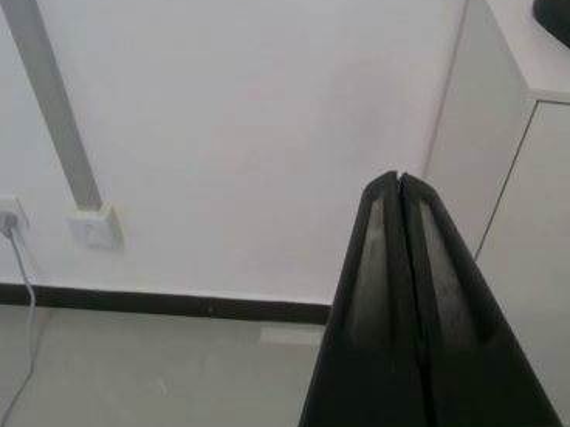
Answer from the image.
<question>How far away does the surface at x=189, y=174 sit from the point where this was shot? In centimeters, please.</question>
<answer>70.8 centimeters</answer>
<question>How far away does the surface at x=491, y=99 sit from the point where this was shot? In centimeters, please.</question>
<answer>39.4 centimeters</answer>
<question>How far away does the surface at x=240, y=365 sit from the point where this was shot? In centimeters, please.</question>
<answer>86.7 centimeters</answer>
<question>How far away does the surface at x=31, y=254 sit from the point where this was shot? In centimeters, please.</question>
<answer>86.3 centimeters</answer>
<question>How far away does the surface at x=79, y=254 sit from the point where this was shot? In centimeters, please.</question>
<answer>85.0 centimeters</answer>
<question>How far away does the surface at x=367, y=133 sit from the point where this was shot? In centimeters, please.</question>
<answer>63.1 centimeters</answer>
